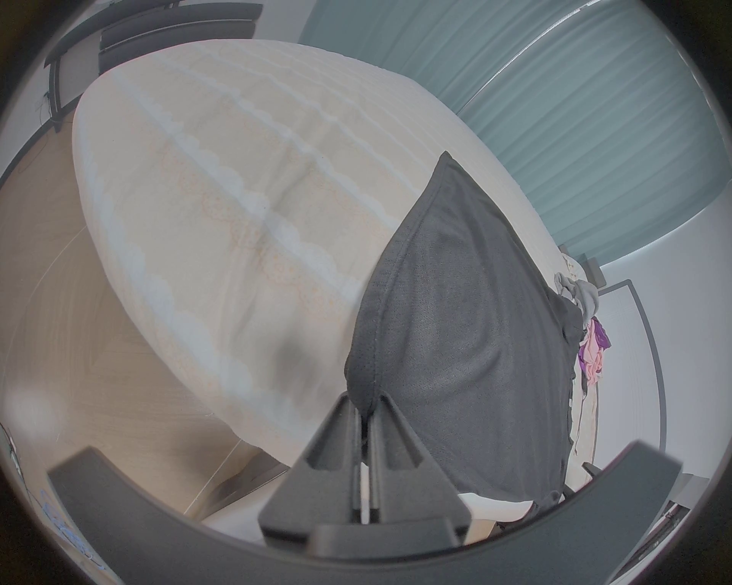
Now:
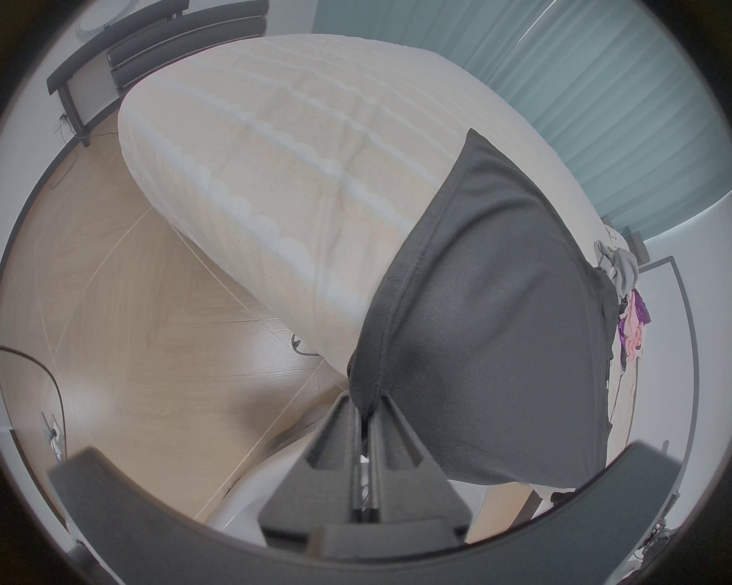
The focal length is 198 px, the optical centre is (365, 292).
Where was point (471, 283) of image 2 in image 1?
[429, 359]
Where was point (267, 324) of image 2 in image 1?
hidden
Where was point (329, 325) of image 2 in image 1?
[245, 425]
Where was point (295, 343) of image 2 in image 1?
hidden
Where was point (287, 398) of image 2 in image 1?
[232, 441]
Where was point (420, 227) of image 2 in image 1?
[368, 291]
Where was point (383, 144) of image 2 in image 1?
[334, 173]
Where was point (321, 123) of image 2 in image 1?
[259, 142]
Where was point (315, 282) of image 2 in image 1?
[220, 376]
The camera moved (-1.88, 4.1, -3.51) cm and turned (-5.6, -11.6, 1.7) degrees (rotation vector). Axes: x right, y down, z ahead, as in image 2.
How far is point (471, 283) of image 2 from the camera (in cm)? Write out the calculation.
Same point in image 1: (429, 359)
Lens distortion: too large to triangulate
Depth ≈ 15.8 cm
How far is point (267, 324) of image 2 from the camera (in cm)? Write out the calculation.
Same point in image 1: hidden, so can't triangulate
Depth ≈ 49.5 cm
